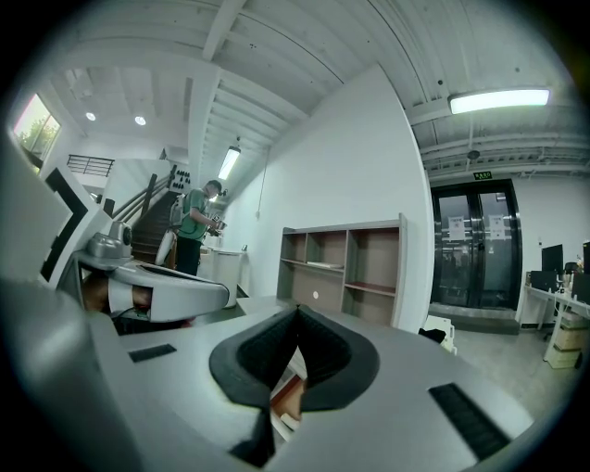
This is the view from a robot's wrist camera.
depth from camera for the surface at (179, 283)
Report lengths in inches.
It's 3.4 inches away.

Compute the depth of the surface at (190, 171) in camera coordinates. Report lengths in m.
I'd say 2.675 metres.

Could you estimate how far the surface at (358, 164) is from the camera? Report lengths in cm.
Roughly 82.0 centimetres.

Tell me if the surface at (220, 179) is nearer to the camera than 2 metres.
no

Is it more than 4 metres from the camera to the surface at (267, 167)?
no

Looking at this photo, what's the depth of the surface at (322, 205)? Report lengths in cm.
Somewhere near 103.6 centimetres.

